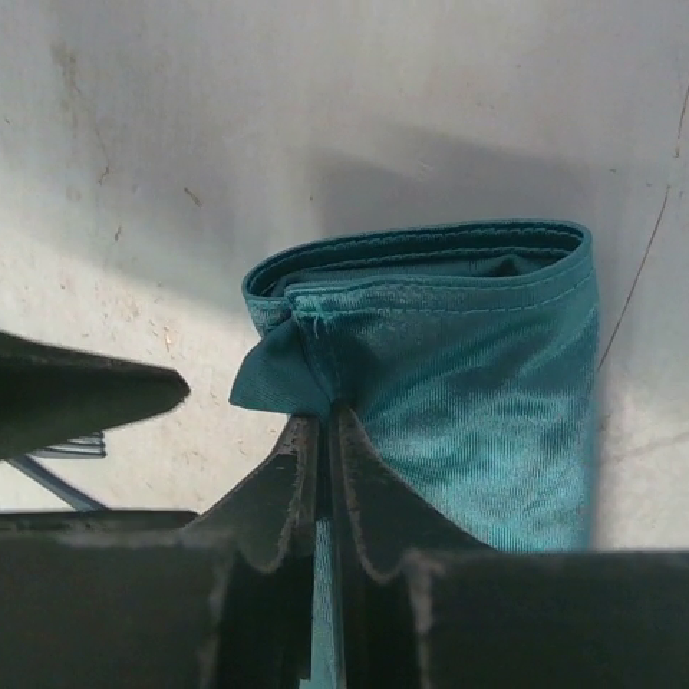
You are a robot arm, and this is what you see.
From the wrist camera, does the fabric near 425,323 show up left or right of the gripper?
right
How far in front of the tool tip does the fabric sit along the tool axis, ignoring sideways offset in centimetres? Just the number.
0.5
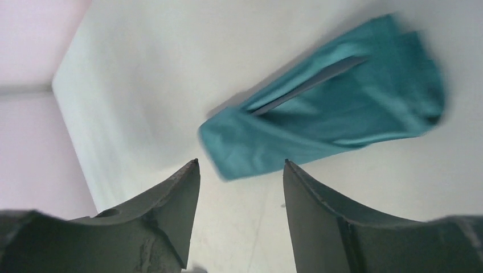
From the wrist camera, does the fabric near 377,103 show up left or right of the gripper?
right
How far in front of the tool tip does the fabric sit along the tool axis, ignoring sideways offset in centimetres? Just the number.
6.6
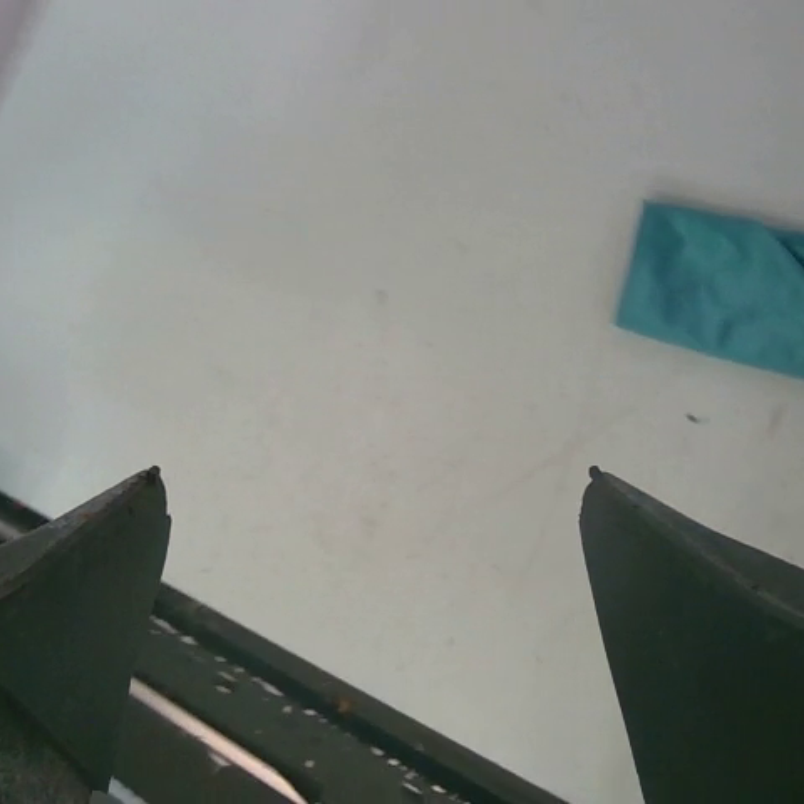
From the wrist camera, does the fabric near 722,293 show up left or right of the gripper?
right
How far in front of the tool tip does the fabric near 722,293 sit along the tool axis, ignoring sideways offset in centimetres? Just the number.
25.6
